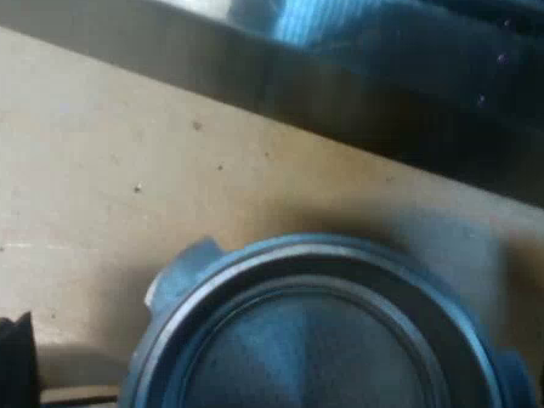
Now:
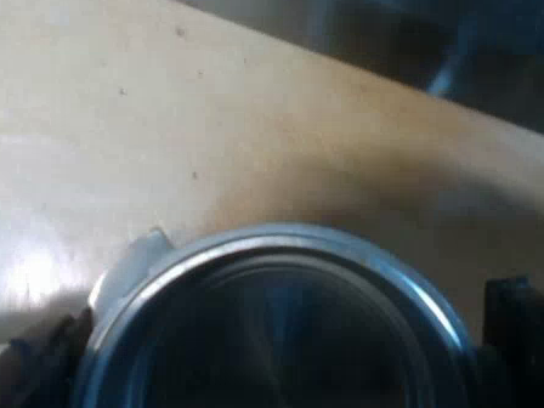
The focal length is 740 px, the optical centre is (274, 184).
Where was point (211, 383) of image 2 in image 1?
out of view
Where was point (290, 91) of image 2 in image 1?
[315, 183]
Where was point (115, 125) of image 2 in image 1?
[131, 224]
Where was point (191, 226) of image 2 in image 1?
hidden
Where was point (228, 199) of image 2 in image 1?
hidden
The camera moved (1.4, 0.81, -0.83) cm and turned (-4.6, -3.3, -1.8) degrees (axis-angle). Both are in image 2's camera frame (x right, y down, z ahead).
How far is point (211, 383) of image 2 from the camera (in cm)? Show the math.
Same point in image 1: out of view, so can't triangulate
Depth by eye: about 12.2 cm
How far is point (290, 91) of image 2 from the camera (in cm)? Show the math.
Same point in image 1: (315, 183)
Lens distortion: small
With the camera's turn undone = (315, 183) rotated by (4.6, 3.3, 1.8) degrees = (359, 125)
Disparity in x = 359 - 290 = 69 px
Pixels from centre = 359 - 274 = 85 px
Depth = (focal length * move right - pixels from centre * move ahead) / disparity = (740 * 1.4 - 85 * (-0.83)) / 69 = (1036 - (-70.55)) / 69 = 1106.55 / 69 = 16.0 cm
